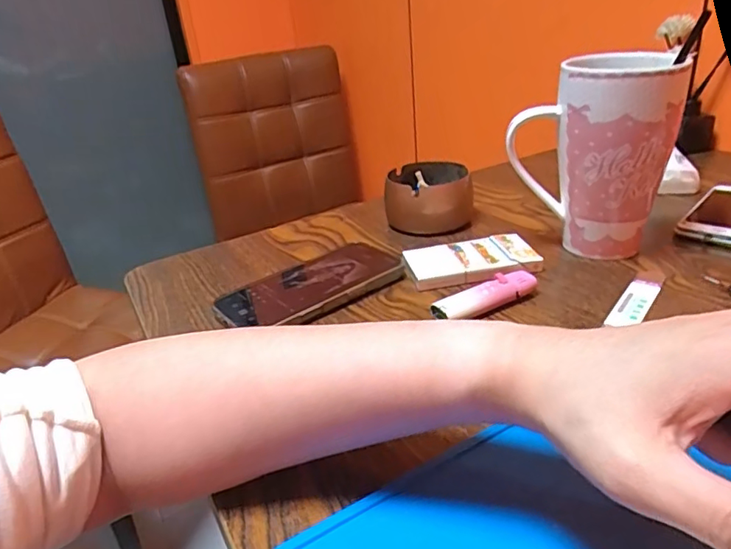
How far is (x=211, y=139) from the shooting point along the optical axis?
131.6cm

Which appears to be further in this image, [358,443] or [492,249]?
[492,249]

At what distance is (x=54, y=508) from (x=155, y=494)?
1.68 inches

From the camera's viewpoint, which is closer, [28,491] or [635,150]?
[28,491]

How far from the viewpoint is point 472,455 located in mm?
274

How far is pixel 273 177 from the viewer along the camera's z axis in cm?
143.2

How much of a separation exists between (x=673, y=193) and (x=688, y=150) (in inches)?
6.15

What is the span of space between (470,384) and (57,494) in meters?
0.184

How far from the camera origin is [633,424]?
6.54 inches

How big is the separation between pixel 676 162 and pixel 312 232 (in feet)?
1.271

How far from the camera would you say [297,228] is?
1.881 feet

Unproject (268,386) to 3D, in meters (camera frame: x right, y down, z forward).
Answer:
(-0.043, 0.050, 0.241)

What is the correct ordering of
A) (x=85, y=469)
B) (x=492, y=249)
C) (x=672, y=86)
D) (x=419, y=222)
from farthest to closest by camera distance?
(x=419, y=222), (x=492, y=249), (x=672, y=86), (x=85, y=469)

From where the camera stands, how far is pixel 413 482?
261mm

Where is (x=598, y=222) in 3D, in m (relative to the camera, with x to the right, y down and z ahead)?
(0.190, -0.043, 0.440)

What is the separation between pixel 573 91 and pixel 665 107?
2.51 inches

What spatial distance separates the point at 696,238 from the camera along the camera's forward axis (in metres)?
0.467

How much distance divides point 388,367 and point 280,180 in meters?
1.291

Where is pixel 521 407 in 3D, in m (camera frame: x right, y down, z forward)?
(0.058, 0.050, 0.201)

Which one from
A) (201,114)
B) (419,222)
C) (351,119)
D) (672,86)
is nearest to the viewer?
(672,86)

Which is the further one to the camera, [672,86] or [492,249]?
[492,249]

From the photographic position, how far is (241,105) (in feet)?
4.279

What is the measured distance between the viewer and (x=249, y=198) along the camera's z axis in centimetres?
147.8
